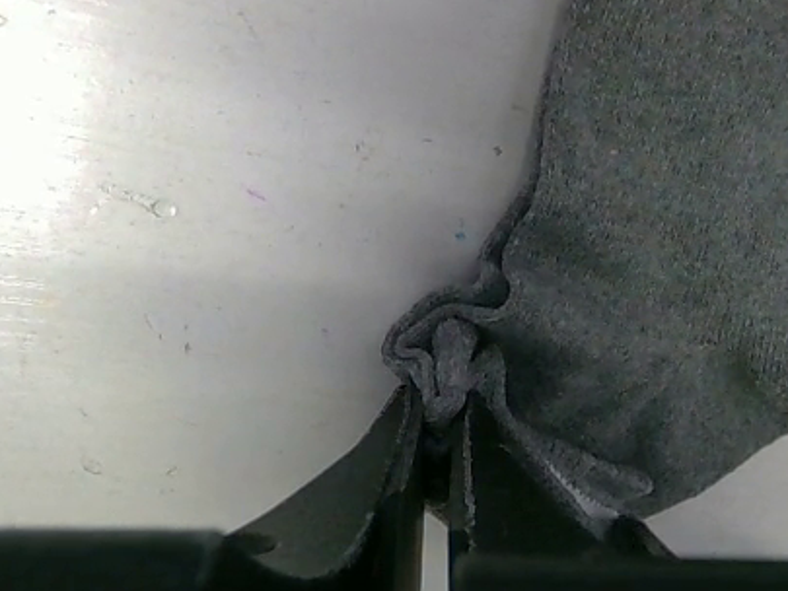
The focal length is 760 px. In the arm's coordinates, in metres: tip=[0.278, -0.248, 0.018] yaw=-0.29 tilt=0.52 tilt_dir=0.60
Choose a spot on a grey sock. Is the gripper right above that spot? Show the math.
Grey sock: at (775, 4)
Going straight down, the gripper lands at: (431, 381)
Offset right in the picture ≈ 0.064 m
Offset up in the picture ≈ 0.071 m
Picture right, in the arm's axes = (cos(yaw), sin(yaw)) = (cos(-0.29), sin(-0.29)) = (0.958, -0.286)
Picture up, in the arm's axes = (-sin(yaw), cos(yaw)) = (0.286, 0.958)
Move = offset right × picture right + offset up × picture up = 0.064 × (0.958, -0.286) + 0.071 × (0.286, 0.958) = (0.082, 0.050) m
Target = tip + move = (0.278, -0.248) + (0.082, 0.050) = (0.360, -0.198) m
Distance to move = √(0.082² + 0.050²) = 0.096 m
Lined up (within 0.02 m)? 0.096 ≥ 0.02, so no
